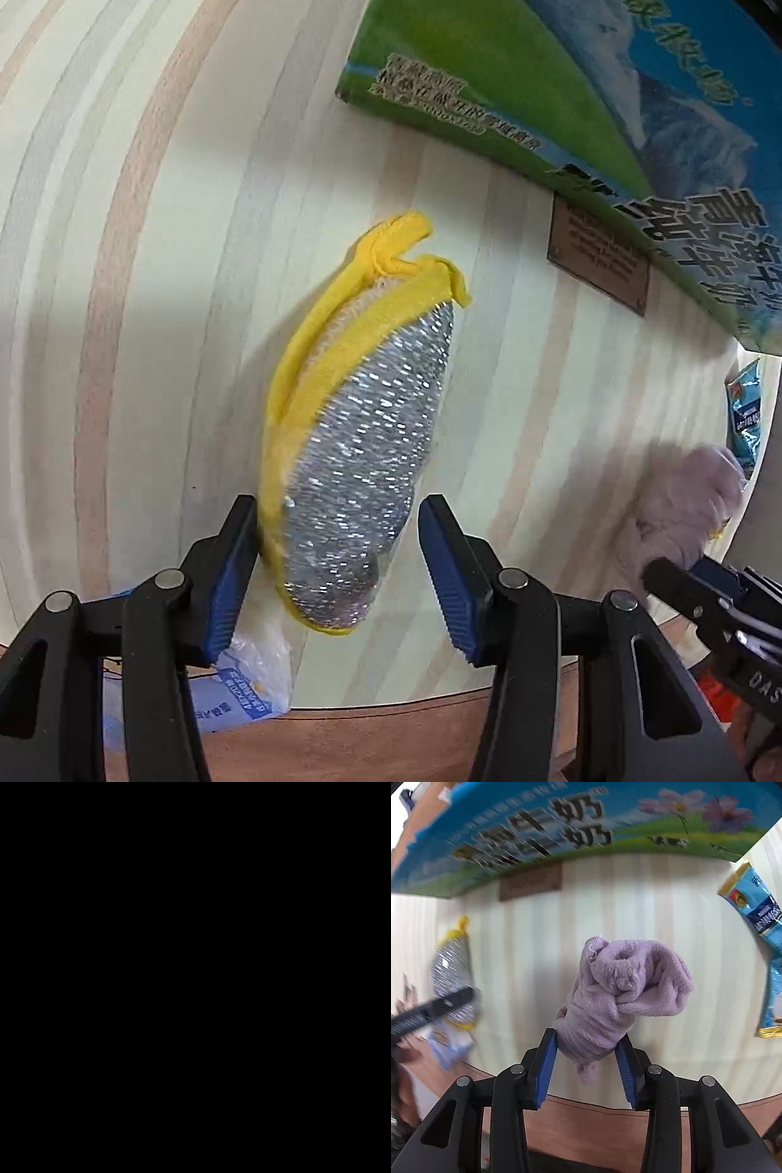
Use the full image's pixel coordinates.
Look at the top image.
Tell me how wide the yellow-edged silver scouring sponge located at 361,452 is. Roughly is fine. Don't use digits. Four centimetres.
